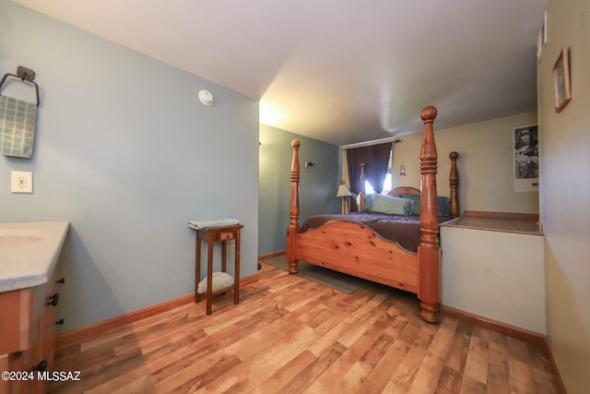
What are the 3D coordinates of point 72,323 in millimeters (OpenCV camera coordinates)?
(-1483, 841, 1429)

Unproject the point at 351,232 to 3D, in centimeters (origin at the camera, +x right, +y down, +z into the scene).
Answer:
(59, 38, 225)

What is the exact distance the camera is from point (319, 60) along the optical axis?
176 cm

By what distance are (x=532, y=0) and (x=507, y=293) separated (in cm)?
186

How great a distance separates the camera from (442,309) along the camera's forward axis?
72.1 inches

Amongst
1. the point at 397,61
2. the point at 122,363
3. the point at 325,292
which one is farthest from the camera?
the point at 325,292

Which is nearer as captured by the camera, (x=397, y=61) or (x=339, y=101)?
(x=397, y=61)

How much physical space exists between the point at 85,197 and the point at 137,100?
812 millimetres

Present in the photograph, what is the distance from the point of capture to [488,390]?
1090 mm

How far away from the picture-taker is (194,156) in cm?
196

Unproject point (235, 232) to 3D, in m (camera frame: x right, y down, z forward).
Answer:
(-0.53, 0.32, 1.93)

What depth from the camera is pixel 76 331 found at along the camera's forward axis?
1434mm

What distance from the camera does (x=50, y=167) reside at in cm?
135

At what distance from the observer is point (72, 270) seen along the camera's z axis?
1.43 meters

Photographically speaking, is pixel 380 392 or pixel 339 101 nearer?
pixel 380 392

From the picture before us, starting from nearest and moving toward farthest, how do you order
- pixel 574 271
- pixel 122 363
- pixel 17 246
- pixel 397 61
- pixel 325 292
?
pixel 17 246 < pixel 574 271 < pixel 122 363 < pixel 397 61 < pixel 325 292

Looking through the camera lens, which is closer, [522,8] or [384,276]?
[522,8]

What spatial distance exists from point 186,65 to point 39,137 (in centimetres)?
112

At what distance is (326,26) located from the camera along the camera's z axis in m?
1.41

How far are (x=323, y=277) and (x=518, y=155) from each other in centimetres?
302

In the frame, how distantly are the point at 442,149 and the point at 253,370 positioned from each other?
382 cm

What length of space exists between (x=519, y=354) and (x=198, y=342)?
205 cm

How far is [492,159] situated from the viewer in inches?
119
